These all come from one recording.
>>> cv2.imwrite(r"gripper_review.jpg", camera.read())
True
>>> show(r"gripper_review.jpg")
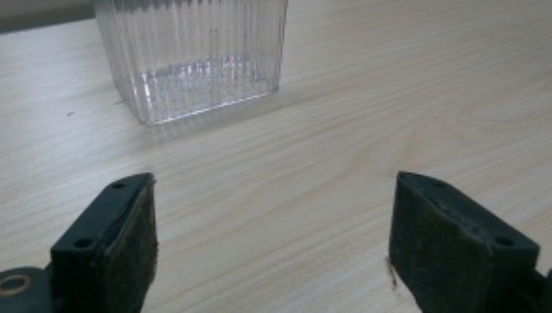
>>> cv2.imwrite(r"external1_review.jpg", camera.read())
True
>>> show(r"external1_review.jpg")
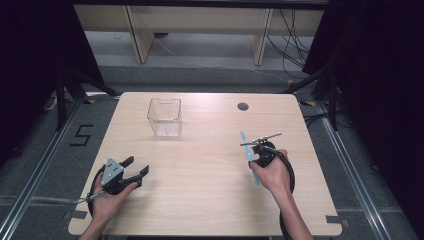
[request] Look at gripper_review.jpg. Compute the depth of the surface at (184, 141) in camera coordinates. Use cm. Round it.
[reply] 23
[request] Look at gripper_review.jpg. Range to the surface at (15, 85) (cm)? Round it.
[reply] 28
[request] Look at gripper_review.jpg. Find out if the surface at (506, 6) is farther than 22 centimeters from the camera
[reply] Yes.
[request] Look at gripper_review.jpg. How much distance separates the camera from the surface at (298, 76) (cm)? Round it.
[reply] 30
